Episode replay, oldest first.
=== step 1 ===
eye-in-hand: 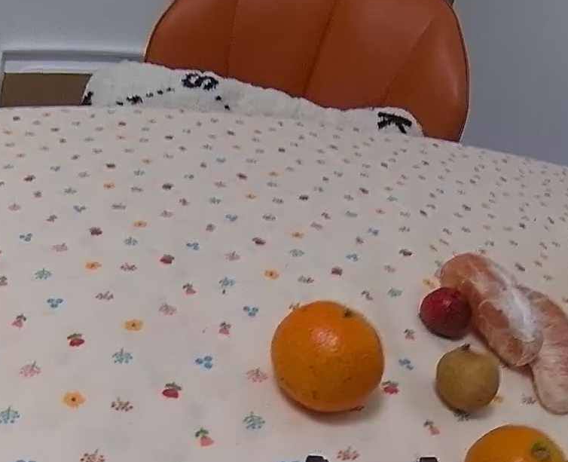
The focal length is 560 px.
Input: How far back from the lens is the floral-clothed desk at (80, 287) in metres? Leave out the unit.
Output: 0.24
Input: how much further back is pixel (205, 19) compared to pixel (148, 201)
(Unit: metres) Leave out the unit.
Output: 0.47
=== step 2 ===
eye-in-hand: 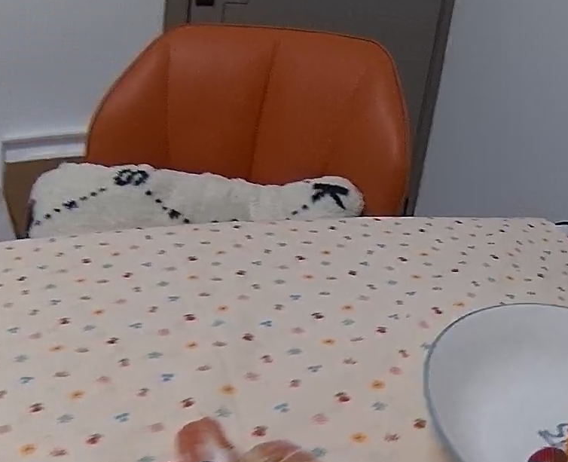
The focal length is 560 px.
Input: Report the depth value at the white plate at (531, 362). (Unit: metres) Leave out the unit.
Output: 0.32
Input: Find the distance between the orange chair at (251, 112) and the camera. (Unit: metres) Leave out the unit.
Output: 0.83
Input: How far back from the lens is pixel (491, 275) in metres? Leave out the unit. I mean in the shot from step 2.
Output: 0.46
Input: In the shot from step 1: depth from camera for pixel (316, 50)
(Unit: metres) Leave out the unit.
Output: 0.85
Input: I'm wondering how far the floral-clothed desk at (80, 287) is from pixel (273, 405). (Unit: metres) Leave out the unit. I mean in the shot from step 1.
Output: 0.11
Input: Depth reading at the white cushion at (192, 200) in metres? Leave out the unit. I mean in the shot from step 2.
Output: 0.74
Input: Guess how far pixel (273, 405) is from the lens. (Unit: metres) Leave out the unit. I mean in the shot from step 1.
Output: 0.20
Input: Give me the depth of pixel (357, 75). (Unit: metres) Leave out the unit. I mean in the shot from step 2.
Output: 0.77
